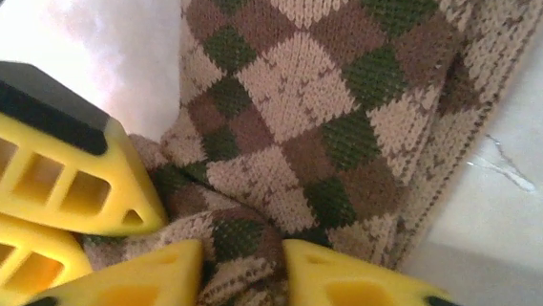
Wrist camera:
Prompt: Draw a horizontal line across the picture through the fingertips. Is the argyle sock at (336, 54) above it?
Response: yes

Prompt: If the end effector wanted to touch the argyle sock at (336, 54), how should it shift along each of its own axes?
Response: right by 21 millimeters, up by 48 millimeters, forward by 13 millimeters

